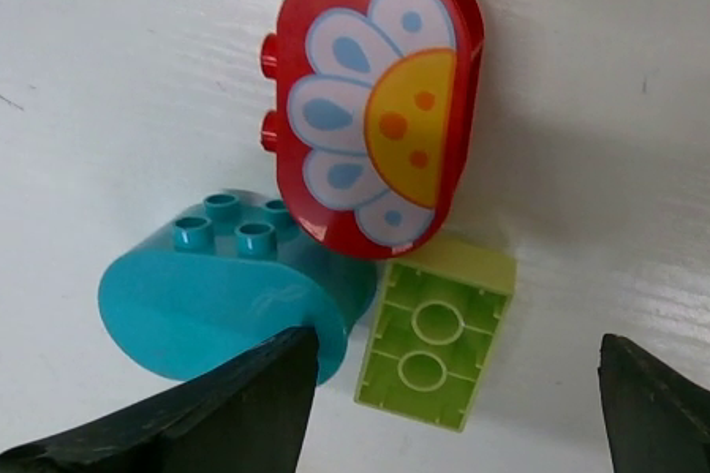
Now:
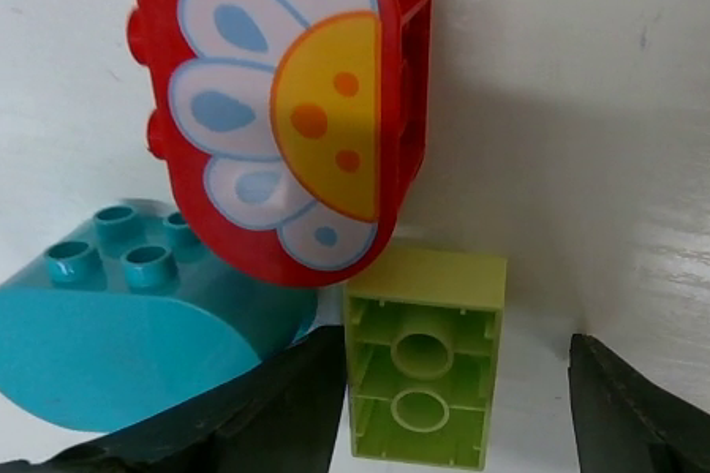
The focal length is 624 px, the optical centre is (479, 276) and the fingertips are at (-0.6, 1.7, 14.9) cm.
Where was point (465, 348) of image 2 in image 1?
[471, 324]
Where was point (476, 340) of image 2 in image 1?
[483, 319]
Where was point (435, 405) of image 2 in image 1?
[436, 368]
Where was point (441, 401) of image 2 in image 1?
[442, 365]
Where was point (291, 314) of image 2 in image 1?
[361, 280]
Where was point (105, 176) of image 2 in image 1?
[206, 169]
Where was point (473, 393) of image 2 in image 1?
[470, 363]
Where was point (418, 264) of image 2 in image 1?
[451, 249]
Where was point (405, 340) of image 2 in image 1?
[426, 309]
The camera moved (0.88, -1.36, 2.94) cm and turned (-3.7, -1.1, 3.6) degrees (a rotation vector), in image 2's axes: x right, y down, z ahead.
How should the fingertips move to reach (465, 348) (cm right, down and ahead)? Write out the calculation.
Same point in image 1: (471, 324)
Lens distortion: small
With the camera's turn undone = (471, 324) rotated by (3.7, 1.1, -3.6) degrees = (485, 284)
Disparity in y = 284 - 348 = -64 px
Pixels from centre = 284 - 276 = 8 px
Depth = (focal length · move down - pixels from centre · move ahead) / disparity = (624 · (-1.36) - 8 · 2.94) / (-64) = (-848.64 - 23.52) / (-64) = -872.16 / (-64) = 13.6 cm
Right of the camera = (x - centre x) · depth / focal length = (465 - 479) · 13.6 / 624 = -0.3 cm
Down from the camera = (y - centre y) · depth / focal length = (348 - 276) · 13.6 / 624 = 1.6 cm
From the fingertips = (right, down, depth) - fingertips = (-0.3, 1.6, 13.6) - (-0.6, 1.7, 14.9) = (0.3, -0.1, -1.3) cm
Is that point where the fingertips would close? maybe
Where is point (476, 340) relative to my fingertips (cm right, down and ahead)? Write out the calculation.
Same point in image 1: (483, 319)
Lens distortion: small
With the camera's turn undone = (483, 319) rotated by (3.7, 1.1, -3.6) degrees = (496, 278)
Disparity in y = 278 - 340 = -62 px
Pixels from centre = 278 - 276 = 2 px
Depth = (focal length · move down - pixels from centre · move ahead) / disparity = (624 · (-1.36) - 2 · 2.94) / (-62) = (-848.64 - 5.88) / (-62) = -854.52 / (-62) = 13.8 cm
Right of the camera = (x - centre x) · depth / focal length = (476 - 479) · 13.8 / 624 = -0.1 cm
Down from the camera = (y - centre y) · depth / focal length = (340 - 276) · 13.8 / 624 = 1.4 cm
From the fingertips = (right, down, depth) - fingertips = (-0.1, 1.4, 13.8) - (-0.6, 1.7, 14.9) = (0.5, -0.3, -1.1) cm
Is that point where the fingertips would close? maybe
